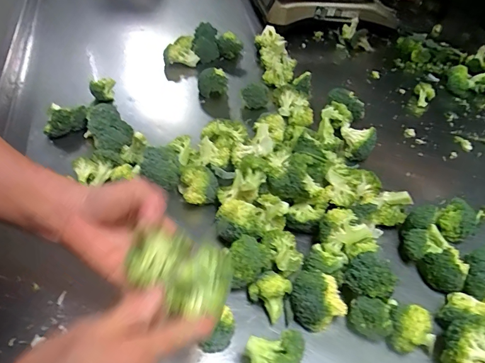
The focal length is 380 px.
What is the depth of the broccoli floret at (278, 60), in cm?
77.9
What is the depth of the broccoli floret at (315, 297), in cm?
43.0
